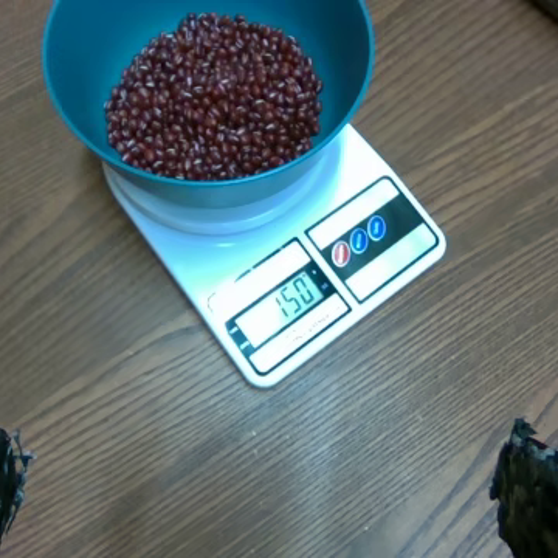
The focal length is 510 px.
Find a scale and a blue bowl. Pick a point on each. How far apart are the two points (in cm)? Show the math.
Scale: pixel (285, 264), depth: about 30.3 cm
Blue bowl: pixel (99, 31), depth: about 28.7 cm
Gap across the image: about 17.1 cm
Depth gap = 30.3 - 28.7 = 1.6 cm
Straight-line distance = sqrt(gap across the image^2 + depth gap^2) = sqrt(17.1^2 + 1.6^2) = 17.2 cm
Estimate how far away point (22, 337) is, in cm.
30.6
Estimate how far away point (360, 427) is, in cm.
29.4
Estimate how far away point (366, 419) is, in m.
0.295
